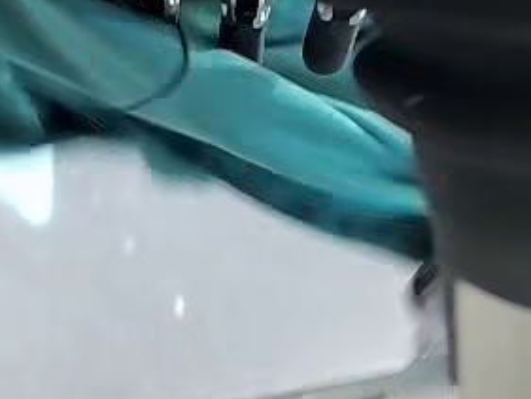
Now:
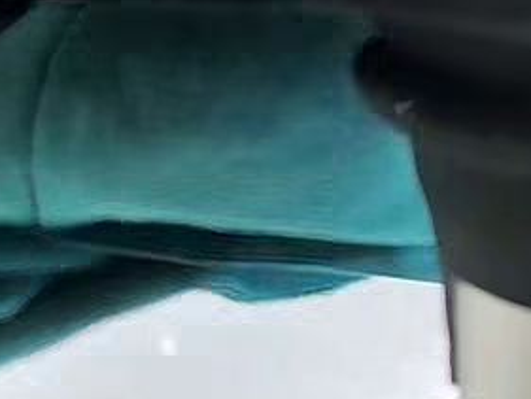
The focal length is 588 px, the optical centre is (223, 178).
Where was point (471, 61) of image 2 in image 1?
on the gripper
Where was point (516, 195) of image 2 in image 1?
on the gripper
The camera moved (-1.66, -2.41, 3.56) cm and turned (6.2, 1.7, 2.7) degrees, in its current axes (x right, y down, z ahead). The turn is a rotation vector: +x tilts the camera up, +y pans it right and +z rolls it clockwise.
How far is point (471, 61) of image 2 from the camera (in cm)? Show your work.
Match in image 1: it moves with the camera, so can't triangulate
Depth by eye: about 6.3 cm
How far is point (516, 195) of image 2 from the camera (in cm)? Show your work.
Match in image 1: it moves with the camera, so can't triangulate
Depth by eye: about 6.8 cm
